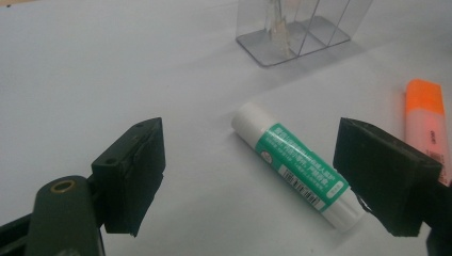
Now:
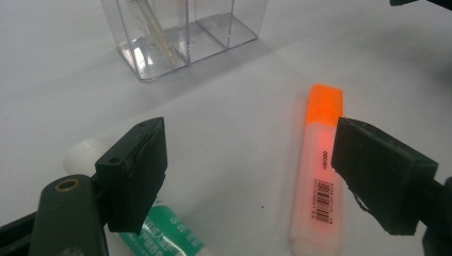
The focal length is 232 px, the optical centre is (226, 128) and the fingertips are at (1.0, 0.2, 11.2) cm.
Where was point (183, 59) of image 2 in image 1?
[293, 52]
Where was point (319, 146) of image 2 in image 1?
[426, 127]
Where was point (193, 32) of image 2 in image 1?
[296, 31]
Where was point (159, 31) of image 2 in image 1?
[282, 28]
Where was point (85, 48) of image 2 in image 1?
[209, 38]
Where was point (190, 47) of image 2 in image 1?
[297, 43]
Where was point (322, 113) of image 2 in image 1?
[424, 102]
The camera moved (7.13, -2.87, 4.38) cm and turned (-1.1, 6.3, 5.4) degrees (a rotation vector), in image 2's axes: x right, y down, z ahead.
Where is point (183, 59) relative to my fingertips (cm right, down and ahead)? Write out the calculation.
In image 1: (293, 52)
Lens distortion: small
Without the rotation = (293, 52) rotated by (1.1, -6.3, -5.4) degrees = (259, 44)
Disparity in x = 259 - 183 = 76 px
Pixels from centre = 259 - 226 = 33 px
Depth = (focal length · move right - pixels from centre · move ahead) / disparity = (232 · 7.13 - 33 · 4.38) / 76 = (1654.16 - 144.54) / 76 = 1509.62 / 76 = 19.9 cm
Right of the camera = (x - centre x) · depth / focal length = (183 - 226) · 19.9 / 232 = -3.7 cm
Down from the camera = (y - centre y) · depth / focal length = (59 - 128) · 19.9 / 232 = -5.9 cm
From the fingertips = (right, down, depth) - fingertips = (-3.7, -5.9, 19.9) - (1.0, 0.2, 11.2) = (-4.7, -6.1, 8.7) cm
Between the fingers? no
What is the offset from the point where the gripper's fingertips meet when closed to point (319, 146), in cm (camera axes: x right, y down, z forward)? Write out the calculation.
In image 1: (426, 127)
Lens distortion: small
Without the rotation = (426, 127) rotated by (1.1, -6.3, -5.4) degrees = (384, 107)
Disparity in x = 384 - 319 = 65 px
Pixels from centre = 384 - 226 = 158 px
Depth = (focal length · move right - pixels from centre · move ahead) / disparity = (232 · 7.13 - 158 · 4.38) / 65 = (1654.16 - 692.04) / 65 = 962.12 / 65 = 14.8 cm
Right of the camera = (x - centre x) · depth / focal length = (319 - 226) · 14.8 / 232 = 5.9 cm
Down from the camera = (y - centre y) · depth / focal length = (146 - 128) · 14.8 / 232 = 1.1 cm
From the fingertips = (right, down, depth) - fingertips = (5.9, 1.1, 14.8) - (1.0, 0.2, 11.2) = (4.9, 0.9, 3.6) cm
Between the fingers? no
